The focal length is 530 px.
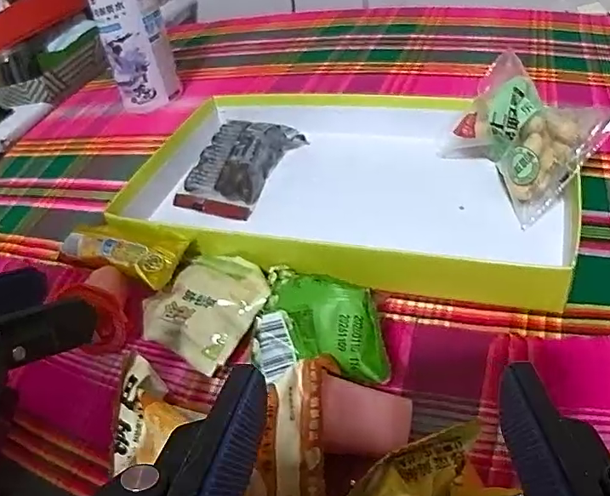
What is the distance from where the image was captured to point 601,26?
0.488 meters

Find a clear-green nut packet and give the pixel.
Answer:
(524, 145)

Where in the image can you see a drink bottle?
(135, 34)

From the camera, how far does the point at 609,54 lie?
17.11 inches

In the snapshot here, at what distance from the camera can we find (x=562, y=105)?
374mm

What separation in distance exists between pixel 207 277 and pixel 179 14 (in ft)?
2.516

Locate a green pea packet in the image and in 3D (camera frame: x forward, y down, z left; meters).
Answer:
[333,319], at (0.224, 0.031, -0.012)

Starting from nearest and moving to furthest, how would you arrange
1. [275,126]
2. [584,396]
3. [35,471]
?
1. [584,396]
2. [35,471]
3. [275,126]

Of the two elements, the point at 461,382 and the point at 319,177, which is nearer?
the point at 461,382

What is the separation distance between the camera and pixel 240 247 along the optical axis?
28.4 cm

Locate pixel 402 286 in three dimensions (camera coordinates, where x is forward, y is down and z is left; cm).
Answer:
(26.0, 1.9, -4.9)

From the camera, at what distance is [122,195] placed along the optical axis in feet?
1.103

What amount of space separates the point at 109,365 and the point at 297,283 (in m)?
0.124

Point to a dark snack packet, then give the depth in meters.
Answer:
(236,162), 0.353 meters

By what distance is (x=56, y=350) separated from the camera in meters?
0.172

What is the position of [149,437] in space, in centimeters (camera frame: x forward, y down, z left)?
(17.2, 6.6, 5.7)

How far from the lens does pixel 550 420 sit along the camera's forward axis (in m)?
0.085

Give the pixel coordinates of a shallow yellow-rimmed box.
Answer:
[347,246]

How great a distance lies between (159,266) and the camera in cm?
28.4

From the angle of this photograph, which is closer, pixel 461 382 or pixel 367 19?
pixel 461 382

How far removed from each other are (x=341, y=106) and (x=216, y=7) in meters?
0.668

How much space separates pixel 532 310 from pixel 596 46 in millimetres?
371
